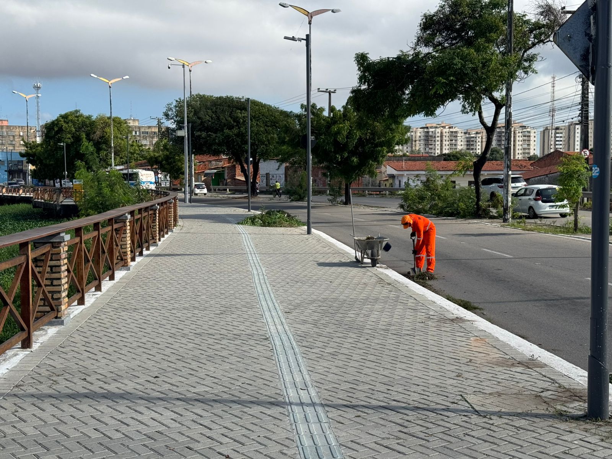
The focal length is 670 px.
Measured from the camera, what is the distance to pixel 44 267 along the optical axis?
7.31 m

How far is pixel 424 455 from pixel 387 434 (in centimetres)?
39

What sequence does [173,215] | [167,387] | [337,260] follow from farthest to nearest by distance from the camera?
[173,215]
[337,260]
[167,387]

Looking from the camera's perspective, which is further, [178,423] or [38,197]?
[38,197]

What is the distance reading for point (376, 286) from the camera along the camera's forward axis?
1100 centimetres

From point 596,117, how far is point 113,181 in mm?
21801

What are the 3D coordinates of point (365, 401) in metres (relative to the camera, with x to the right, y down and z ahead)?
(0.46, 1.33, 5.14)

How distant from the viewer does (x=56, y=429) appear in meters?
4.50

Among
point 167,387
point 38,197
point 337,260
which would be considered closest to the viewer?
point 167,387

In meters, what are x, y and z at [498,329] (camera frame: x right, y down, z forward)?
(2.29, 1.19, 7.93)

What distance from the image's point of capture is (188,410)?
4914 millimetres

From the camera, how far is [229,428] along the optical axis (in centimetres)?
457

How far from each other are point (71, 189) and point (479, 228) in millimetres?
34413

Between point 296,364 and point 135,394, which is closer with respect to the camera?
point 135,394

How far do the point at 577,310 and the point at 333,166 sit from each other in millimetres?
28919

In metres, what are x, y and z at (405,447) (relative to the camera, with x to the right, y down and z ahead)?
(0.64, 1.39, 4.25)

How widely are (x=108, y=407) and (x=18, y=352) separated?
6.74ft

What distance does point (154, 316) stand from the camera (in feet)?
27.7

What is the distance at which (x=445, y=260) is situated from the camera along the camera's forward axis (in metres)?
15.1

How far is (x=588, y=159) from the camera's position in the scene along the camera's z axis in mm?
32781

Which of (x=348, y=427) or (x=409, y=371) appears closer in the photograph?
(x=348, y=427)

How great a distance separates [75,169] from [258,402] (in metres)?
75.4

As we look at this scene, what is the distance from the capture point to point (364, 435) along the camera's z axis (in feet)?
14.6
